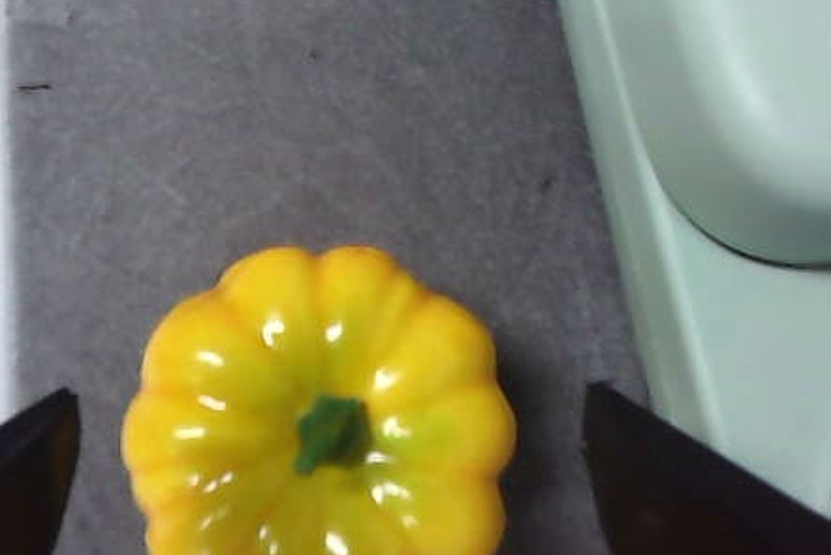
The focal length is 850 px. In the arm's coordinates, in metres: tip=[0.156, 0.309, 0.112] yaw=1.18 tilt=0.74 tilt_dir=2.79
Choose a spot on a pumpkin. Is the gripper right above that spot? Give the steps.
Pumpkin: pixel (320, 446)
Spot straight below the gripper: (339, 439)
Offset right in the image ≈ -0.004 m
Offset up in the image ≈ -0.002 m
Image right, in the arm's axes = (cos(yaw), sin(yaw)) = (cos(1.18), sin(1.18)) = (0.381, 0.925)
Image up, in the arm's axes = (-sin(yaw), cos(yaw)) = (-0.925, 0.381)
Move = offset right × image right + offset up × image up = -0.004 × (0.381, 0.925) + (-0.002) × (-0.925, 0.381) = (0.000, -0.004) m
Target = tip + move = (0.156, 0.309) + (0.000, -0.004) = (0.156, 0.305) m
Length of the move = √(0.000² + (-0.004)²) = 0.004 m
Lined up (within 0.02 m)? 0.004 < 0.02, so yes
